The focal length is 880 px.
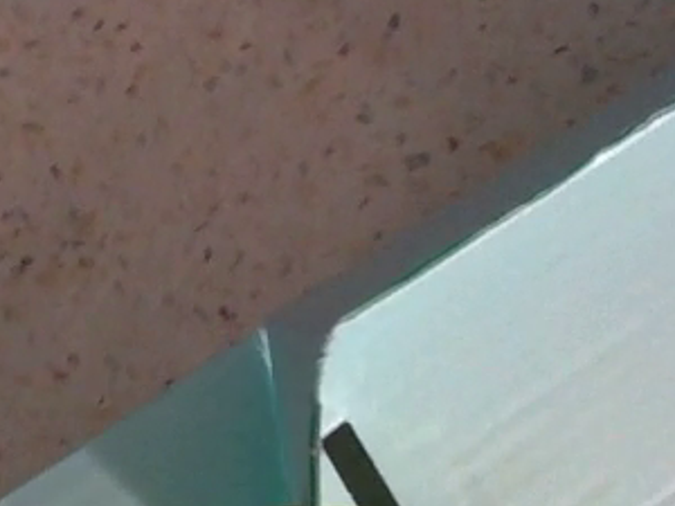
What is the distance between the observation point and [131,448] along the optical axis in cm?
13.4

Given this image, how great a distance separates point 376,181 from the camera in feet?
0.518

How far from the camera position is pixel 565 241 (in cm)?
15.8

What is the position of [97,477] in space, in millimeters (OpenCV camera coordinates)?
(-37, 34, 133)

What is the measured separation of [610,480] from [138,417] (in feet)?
0.258

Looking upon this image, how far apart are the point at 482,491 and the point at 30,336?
7.8cm

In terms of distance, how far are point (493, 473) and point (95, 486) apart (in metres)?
0.064

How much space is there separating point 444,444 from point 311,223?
4.3 cm

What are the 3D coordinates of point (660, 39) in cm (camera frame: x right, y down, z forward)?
(6.4, -4.3, 17.7)

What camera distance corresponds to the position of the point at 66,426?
13.8 cm

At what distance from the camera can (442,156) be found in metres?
0.161

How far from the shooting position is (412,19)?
168 mm

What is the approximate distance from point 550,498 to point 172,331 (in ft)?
0.224

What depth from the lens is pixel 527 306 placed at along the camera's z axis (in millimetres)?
153

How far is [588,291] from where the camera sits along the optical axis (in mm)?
157

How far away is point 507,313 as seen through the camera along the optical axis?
0.499 feet

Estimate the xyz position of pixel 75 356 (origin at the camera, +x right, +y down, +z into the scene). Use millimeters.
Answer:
(-43, 17, 141)

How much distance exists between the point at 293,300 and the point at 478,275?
32 millimetres
